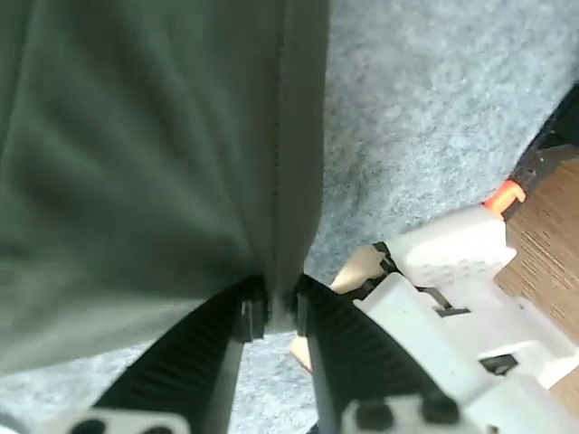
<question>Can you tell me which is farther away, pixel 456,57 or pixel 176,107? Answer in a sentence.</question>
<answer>I think pixel 456,57.</answer>
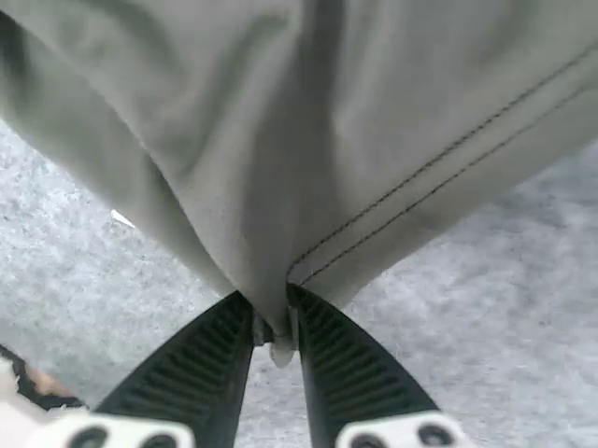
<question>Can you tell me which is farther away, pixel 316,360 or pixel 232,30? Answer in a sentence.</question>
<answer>I think pixel 232,30.</answer>
